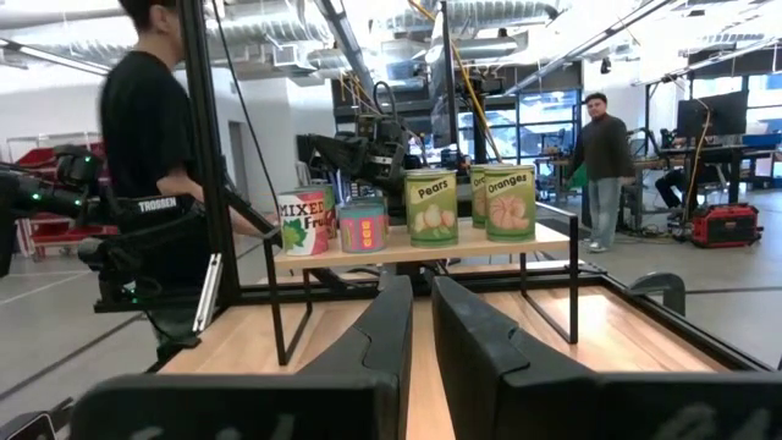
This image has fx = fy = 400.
1. How far is the can @ (508, 183) from my fingertips? Reply in plain English.
The Euclidean distance from the gripper fingertips to the can @ (508, 183) is 43.0 cm.
